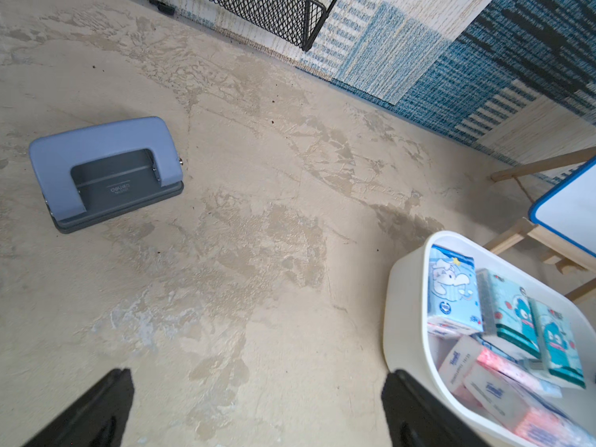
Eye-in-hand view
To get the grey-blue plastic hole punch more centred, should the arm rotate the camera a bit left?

yes

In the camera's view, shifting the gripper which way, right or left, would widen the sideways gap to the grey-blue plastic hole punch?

right

